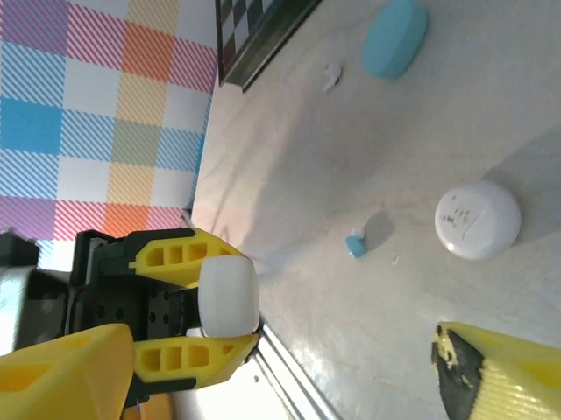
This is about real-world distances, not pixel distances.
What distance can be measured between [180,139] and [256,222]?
0.347 meters

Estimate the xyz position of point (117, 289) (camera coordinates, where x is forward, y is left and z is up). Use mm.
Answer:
(201, 93, -46)

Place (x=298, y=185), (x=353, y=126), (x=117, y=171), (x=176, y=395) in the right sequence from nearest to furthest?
(x=353, y=126)
(x=298, y=185)
(x=117, y=171)
(x=176, y=395)

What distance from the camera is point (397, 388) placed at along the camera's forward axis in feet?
0.883

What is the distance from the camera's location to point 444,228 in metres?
0.222

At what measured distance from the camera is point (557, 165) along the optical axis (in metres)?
0.190

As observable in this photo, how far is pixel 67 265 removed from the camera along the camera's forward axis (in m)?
0.713

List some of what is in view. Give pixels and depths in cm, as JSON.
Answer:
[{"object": "blue case", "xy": [395, 35], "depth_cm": 26.3}]

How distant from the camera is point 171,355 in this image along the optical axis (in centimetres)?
17.4

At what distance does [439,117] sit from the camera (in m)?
0.253

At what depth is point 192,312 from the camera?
0.227m

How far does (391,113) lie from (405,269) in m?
0.131

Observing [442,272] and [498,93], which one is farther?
[442,272]

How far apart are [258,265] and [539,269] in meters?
0.331

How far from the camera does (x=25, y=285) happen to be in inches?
5.14

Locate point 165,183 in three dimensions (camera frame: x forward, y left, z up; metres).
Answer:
(0.750, 0.242, 0.061)

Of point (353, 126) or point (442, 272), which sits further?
point (353, 126)

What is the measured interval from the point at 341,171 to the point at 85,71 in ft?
1.744
